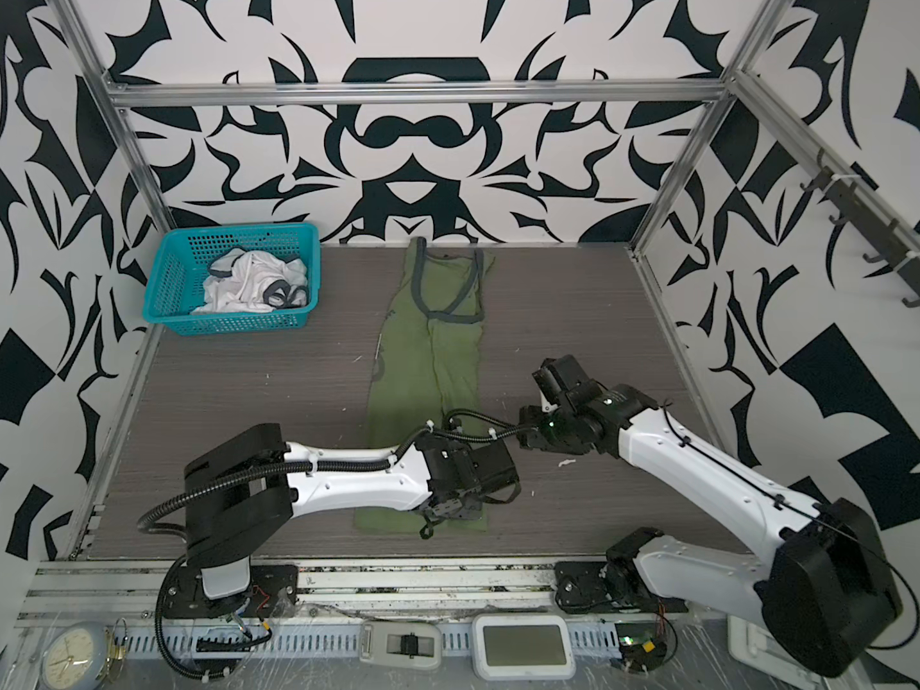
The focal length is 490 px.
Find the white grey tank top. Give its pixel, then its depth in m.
(238, 280), 1.033 m
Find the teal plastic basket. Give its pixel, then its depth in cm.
(178, 266), 112.7 cm
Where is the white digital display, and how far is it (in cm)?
(504, 646), 66.9 cm
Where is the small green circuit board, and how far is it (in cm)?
(642, 645), 71.5 cm
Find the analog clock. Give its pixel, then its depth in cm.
(83, 646), 67.4 cm
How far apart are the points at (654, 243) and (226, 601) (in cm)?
119.7
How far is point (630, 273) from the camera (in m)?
1.215
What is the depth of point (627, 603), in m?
0.677
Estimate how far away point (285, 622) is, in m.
0.724
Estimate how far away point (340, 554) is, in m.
0.788
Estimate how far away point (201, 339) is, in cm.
104.1
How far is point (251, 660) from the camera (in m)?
0.695
